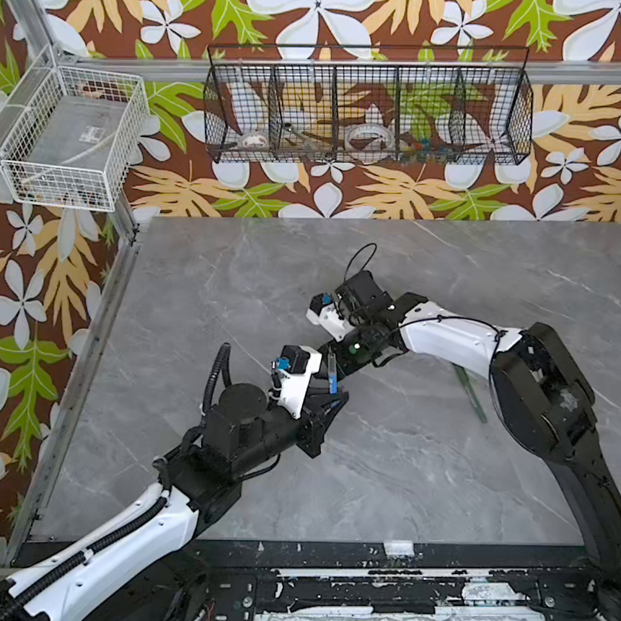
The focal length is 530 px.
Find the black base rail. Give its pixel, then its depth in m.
(252, 586), 0.764 m
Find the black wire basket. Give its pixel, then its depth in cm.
(408, 107), 99.5 cm
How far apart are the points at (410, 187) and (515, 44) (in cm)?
36.5
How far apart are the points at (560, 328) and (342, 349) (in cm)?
46.1
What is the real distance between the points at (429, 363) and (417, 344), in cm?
28.4
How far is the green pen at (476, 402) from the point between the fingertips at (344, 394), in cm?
28.7
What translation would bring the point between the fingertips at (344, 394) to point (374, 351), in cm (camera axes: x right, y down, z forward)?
4.8, -5.4, 7.3
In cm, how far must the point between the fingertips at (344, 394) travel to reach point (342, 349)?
11.8
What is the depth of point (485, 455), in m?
0.890
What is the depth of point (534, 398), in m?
0.585
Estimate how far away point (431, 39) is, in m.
0.920
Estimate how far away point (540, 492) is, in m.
0.857
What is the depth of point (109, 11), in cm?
89.0
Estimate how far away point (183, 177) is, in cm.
116.3
